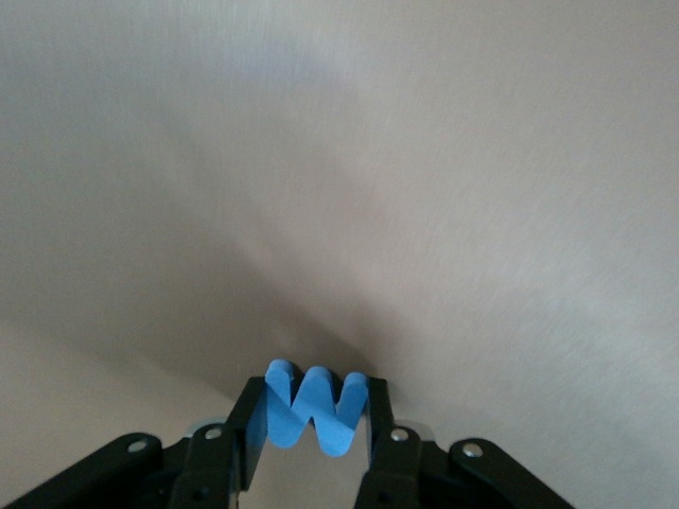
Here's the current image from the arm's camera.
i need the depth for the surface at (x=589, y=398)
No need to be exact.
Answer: approx. 6 inches
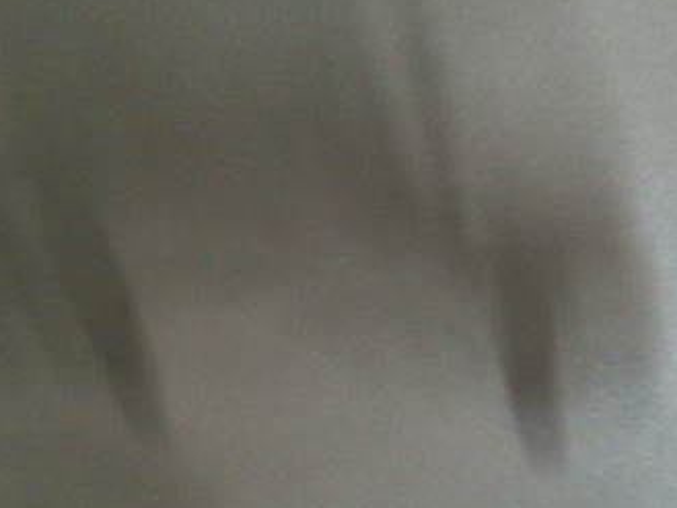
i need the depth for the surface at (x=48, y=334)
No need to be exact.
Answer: approx. 8 inches
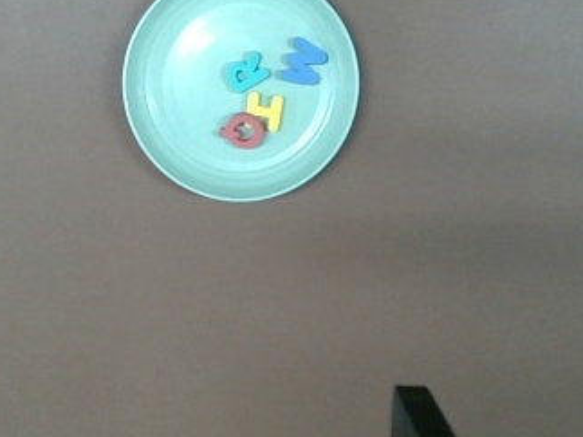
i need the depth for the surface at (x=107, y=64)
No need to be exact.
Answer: approx. 23 inches
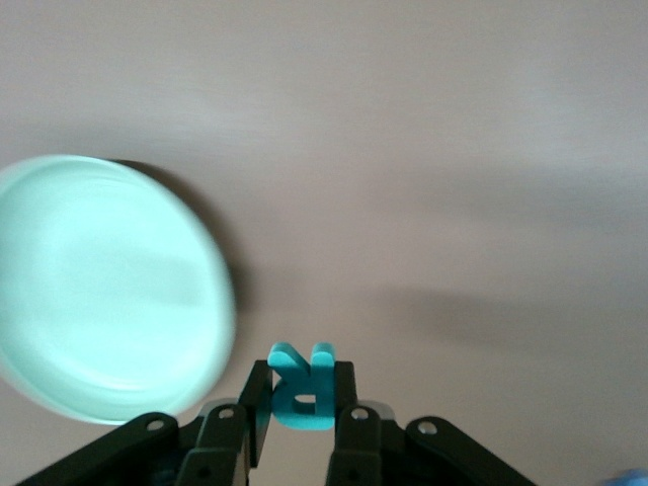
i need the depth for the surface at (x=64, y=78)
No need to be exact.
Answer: approx. 10 inches
